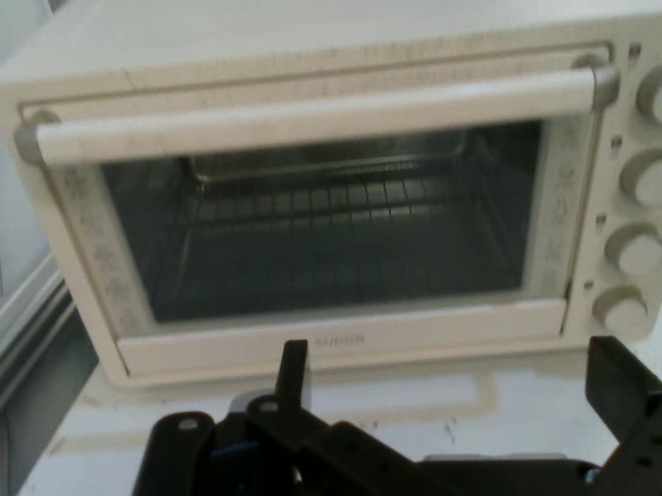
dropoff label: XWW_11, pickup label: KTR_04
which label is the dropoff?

XWW_11

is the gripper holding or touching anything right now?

No, the black jaws are open with nothing held between them.

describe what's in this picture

A cream toaster oven with a closed glass door and a column of knobs on the right sits on a stained white surface, with a black gripper in the foreground.

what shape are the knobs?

They are round.

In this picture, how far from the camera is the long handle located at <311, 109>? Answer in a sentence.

The depth of the long handle located at <311, 109> is 39.3 cm.

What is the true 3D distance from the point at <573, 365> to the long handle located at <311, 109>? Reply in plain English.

Straight-line distance, the point at <573, 365> to the long handle located at <311, 109>: 32.2 cm.

